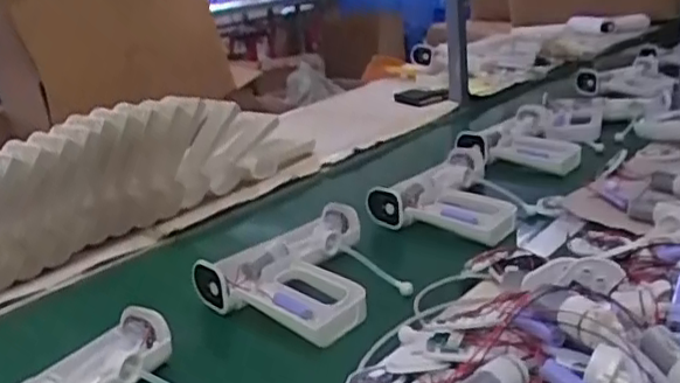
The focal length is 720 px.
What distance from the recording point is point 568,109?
4.098 feet

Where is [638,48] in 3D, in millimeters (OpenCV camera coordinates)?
(822, -394, 1969)

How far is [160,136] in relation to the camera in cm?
103.9

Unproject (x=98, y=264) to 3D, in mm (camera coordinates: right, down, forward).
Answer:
(-292, 88, 865)

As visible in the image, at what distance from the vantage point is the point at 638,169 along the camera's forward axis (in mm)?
944

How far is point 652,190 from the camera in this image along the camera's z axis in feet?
2.870

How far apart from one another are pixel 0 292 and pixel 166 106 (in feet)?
1.109

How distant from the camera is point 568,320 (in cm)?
45.5

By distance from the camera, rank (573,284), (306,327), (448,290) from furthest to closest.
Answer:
(448,290) > (306,327) > (573,284)

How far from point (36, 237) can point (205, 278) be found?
0.320m

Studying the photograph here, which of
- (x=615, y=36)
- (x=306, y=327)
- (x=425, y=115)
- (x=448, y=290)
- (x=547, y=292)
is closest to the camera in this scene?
(x=547, y=292)

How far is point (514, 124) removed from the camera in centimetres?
123.9

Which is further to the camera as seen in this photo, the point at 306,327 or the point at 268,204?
the point at 268,204

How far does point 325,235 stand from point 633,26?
1.394 meters

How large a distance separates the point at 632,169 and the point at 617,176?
0.026m

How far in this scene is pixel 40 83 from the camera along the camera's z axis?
1921 millimetres

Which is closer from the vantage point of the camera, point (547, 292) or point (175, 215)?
point (547, 292)

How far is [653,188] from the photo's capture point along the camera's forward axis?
2.877 ft

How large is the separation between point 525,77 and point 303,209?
29.95 inches

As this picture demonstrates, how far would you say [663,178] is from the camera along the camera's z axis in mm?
883

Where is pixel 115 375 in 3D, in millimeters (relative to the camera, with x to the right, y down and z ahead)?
(-188, 154, 598)

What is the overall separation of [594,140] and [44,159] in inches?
31.92
